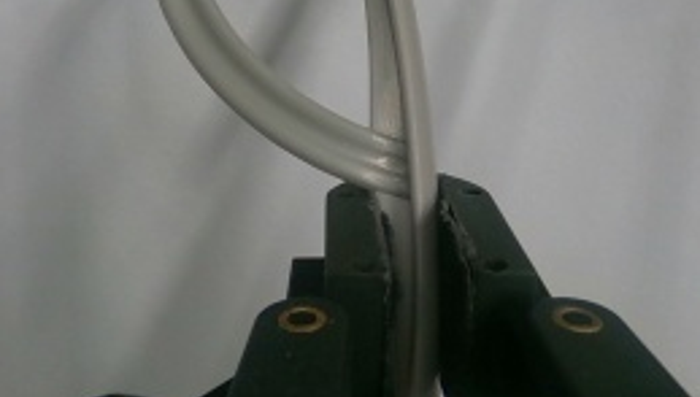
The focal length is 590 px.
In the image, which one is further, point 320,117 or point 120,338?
point 120,338

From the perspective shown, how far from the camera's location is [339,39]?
188mm

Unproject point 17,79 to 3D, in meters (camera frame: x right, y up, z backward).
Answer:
(-0.092, 0.033, -0.162)

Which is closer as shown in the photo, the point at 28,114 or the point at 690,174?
the point at 28,114

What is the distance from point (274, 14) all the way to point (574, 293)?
0.12 metres

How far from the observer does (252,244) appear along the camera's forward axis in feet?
0.52

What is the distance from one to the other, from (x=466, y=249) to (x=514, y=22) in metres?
0.14

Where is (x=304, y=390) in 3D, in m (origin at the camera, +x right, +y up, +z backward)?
(-0.005, -0.020, -0.061)

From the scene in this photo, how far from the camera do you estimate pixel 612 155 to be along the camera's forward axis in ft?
0.62

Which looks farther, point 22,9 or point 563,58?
point 563,58

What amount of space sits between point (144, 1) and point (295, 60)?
0.163 ft

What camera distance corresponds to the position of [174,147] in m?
0.16

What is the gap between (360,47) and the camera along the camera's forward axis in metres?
0.19

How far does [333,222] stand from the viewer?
9.2 centimetres

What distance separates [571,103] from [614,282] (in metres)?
0.06

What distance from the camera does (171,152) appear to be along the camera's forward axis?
0.535 feet

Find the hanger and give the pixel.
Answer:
[414,271]

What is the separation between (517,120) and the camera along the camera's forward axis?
0.619ft
